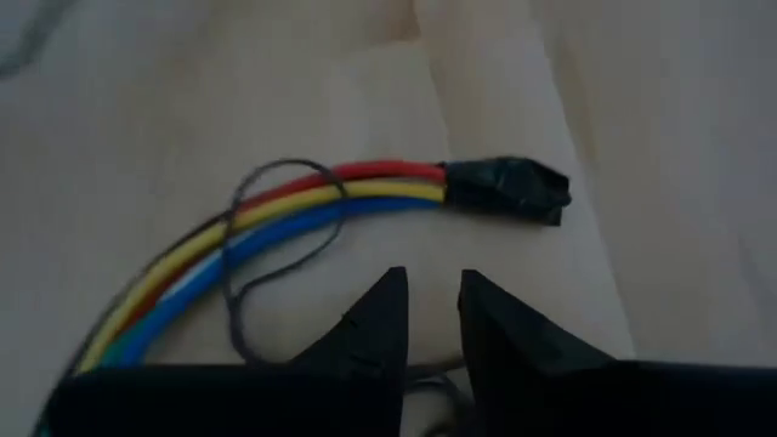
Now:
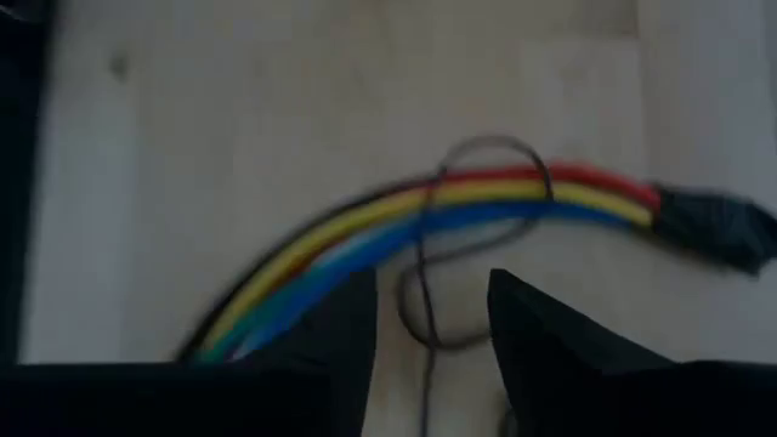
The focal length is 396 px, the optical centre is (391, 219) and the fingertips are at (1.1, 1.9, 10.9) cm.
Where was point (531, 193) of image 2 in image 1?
[327, 196]
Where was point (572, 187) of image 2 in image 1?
[367, 182]
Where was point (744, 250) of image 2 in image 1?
[530, 204]
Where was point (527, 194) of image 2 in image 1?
[324, 198]
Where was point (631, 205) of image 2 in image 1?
[421, 185]
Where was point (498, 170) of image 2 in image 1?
[293, 185]
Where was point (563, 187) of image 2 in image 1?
[358, 184]
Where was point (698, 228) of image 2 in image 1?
[485, 192]
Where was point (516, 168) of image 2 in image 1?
[309, 179]
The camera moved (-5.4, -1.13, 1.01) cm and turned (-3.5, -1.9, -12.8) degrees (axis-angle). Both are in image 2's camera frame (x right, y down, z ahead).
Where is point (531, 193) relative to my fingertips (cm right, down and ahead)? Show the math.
In image 1: (327, 196)
Lens distortion: small
With the camera's turn undone = (327, 196) rotated by (3.5, 1.9, 12.8) degrees = (349, 160)
Shift in x = 349 - 531 = -182 px
Pixels from centre = 349 - 391 = -42 px
Depth = (focal length · move right - pixels from centre · move ahead) / shift = (396 · (-5.4) - (-42) · 1.01) / (-182) = (-2138.4 - (-42.42)) / (-182) = -2095.98 / (-182) = 11.5 cm
Right of the camera = (x - centre x) · depth / focal length = (531 - 391) · 11.5 / 396 = 4.1 cm
Down from the camera = (y - centre y) · depth / focal length = (193 - 219) · 11.5 / 396 = -0.8 cm
Offset = (right, down, depth) - fingertips = (4.1, -0.8, 11.5) - (1.1, 1.9, 10.9) = (3.0, -2.7, 0.6) cm
Would the fingertips close on that exact spot? no
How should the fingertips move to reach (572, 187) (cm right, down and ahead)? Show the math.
In image 1: (367, 182)
Lens distortion: small
With the camera's turn undone = (367, 182) rotated by (3.5, 1.9, 12.8) degrees = (391, 155)
Shift in x = 391 - 572 = -181 px
Pixels from centre = 391 - 391 = 0 px
Depth = (focal length · move right - pixels from centre · move ahead) / shift = (396 · (-5.4) - 0 · 1.01) / (-181) = (-2138.4 - 0) / (-181) = -2138.4 / (-181) = 11.8 cm
Right of the camera = (x - centre x) · depth / focal length = (572 - 391) · 11.8 / 396 = 5.4 cm
Down from the camera = (y - centre y) · depth / focal length = (187 - 219) · 11.8 / 396 = -1.0 cm
Offset = (right, down, depth) - fingertips = (5.4, -1.0, 11.8) - (1.1, 1.9, 10.9) = (4.3, -2.9, 0.9) cm
Would the fingertips close on that exact spot? no
